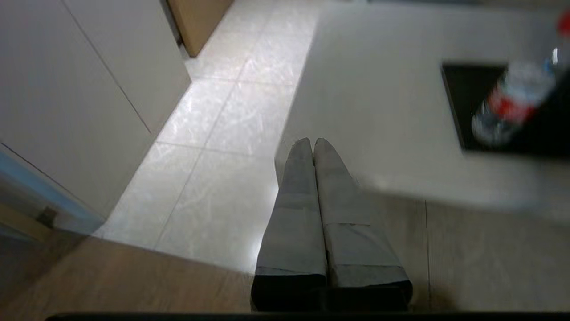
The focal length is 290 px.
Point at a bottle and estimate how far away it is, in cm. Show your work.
Location: (527, 81)
Endpoints: (509, 64), (548, 93)
Size in pixels = √((548 − 509)² + (93 − 64)²) = 49 px
Physical size ≈ 6.8 cm
Distance from the camera = focal length × physical size ÷ size in pixels = 290 × 6.8 ÷ 49 = 40.2 cm
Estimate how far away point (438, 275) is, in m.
1.185
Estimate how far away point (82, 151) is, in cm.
132.0
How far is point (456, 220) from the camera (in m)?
1.286
